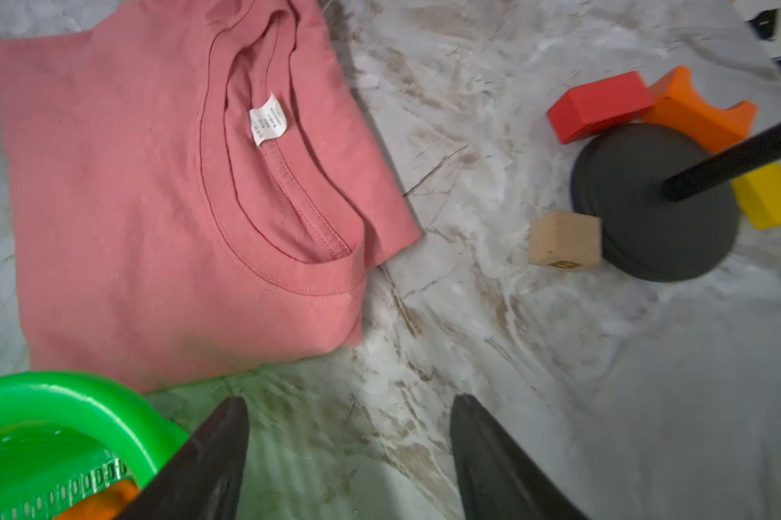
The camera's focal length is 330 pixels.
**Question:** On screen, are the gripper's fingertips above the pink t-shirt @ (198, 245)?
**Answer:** Nope.

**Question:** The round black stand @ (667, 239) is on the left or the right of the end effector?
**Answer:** Right, that's it.

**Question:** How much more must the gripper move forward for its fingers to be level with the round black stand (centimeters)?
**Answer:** Around 13.4 cm to go.

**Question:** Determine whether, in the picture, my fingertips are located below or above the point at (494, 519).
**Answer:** In the picture, the fingertips are above the point at (494, 519).

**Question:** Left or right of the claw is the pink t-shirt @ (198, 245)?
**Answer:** Left for the pink t-shirt.

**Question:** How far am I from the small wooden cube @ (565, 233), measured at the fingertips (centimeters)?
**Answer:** I'd put it at 18.4 cm.

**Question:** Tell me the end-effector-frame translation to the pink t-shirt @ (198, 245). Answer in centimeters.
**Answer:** In the end effector's own frame, reaching the pink t-shirt @ (198, 245) takes a move of 10.6 cm to the left, 2.5 cm down and 13.2 cm forward.

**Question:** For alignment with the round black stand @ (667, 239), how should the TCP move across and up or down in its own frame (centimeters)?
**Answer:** It's 21.2 cm to the right and 2.0 cm down in the gripper's frame.

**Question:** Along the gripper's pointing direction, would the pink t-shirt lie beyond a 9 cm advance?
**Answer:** yep

